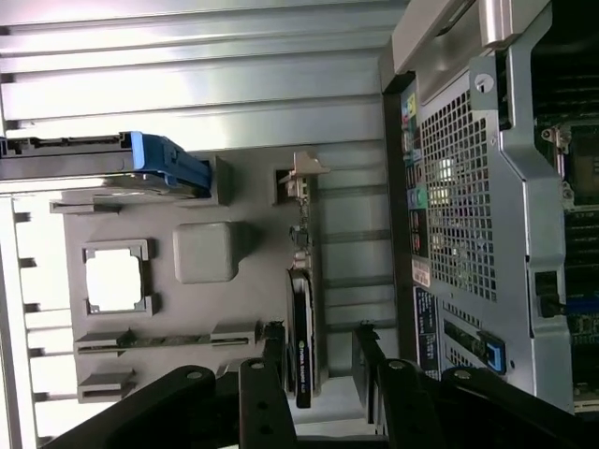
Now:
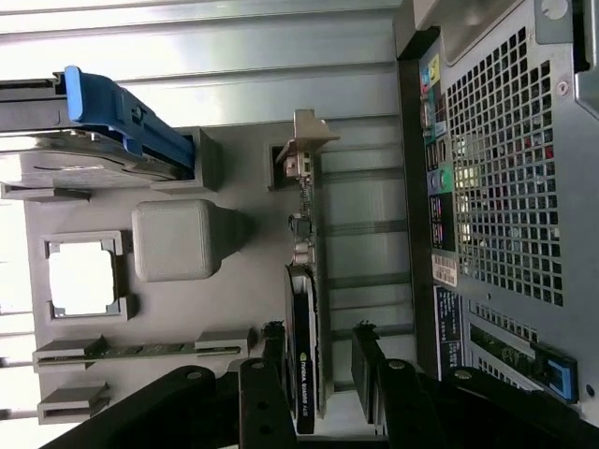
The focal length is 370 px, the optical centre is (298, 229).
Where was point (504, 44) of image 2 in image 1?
[458, 98]
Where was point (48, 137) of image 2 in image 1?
[111, 178]
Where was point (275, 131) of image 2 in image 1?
[278, 156]
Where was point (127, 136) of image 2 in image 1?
[168, 174]
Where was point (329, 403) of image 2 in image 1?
[324, 387]
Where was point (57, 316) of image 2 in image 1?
[92, 312]
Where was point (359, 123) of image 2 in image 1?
[350, 147]
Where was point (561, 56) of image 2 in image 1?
[491, 117]
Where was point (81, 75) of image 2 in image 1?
[143, 136]
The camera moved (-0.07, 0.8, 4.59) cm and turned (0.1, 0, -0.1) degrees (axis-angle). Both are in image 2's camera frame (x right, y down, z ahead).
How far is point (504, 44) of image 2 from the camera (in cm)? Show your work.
Match in image 1: (458, 98)
Lens distortion: small
With the camera's turn undone = (458, 98) rotated by (-0.1, 0, 0.1) degrees = (458, 99)
Disparity in y = 99 - 44 = 55 px
Pixels from centre = 99 - 229 = -130 px
Depth = (focal length × move down - pixels from centre × move ahead) / disparity = (370 × 0.8 - (-130) × 4.59) / 55 = (296 - (-596.7)) / 55 = 892.7 / 55 = 16.2 cm
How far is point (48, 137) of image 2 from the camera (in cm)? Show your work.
Match in image 1: (111, 178)
Lens distortion: small
With the camera's turn undone = (111, 178) rotated by (-0.1, 0, 0.1) degrees = (111, 178)
Disparity in x = 111 - 48 = 63 px
Pixels from centre = 111 - 298 = -187 px
Depth = (focal length × move right - pixels from centre × move ahead) / disparity = (370 × (-0.07) - (-187) × 4.59) / 63 = (-25.9 - (-858.33)) / 63 = 832.43 / 63 = 13.2 cm
